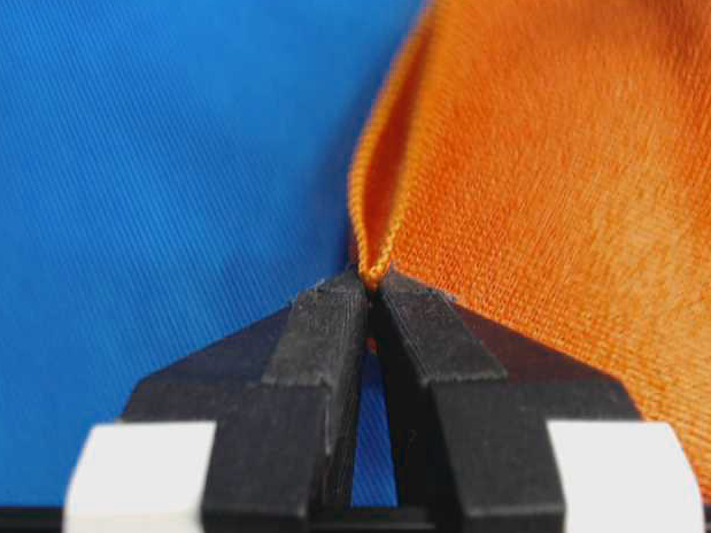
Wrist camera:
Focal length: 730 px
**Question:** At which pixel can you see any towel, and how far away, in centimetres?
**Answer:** (559, 195), 17.9 cm

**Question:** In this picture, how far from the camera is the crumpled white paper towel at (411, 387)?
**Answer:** no crumpled white paper towel in this image

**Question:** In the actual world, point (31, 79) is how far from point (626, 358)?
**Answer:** around 16.6 cm

